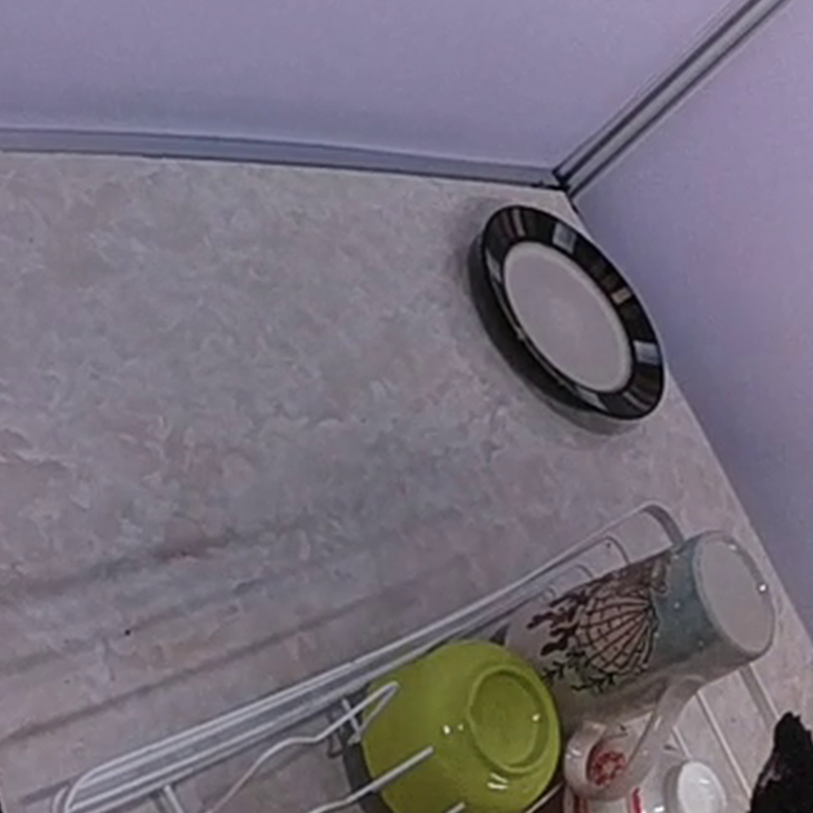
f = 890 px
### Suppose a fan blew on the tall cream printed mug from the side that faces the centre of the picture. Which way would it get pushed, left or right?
Right.

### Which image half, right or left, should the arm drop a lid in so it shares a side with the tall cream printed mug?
Right.

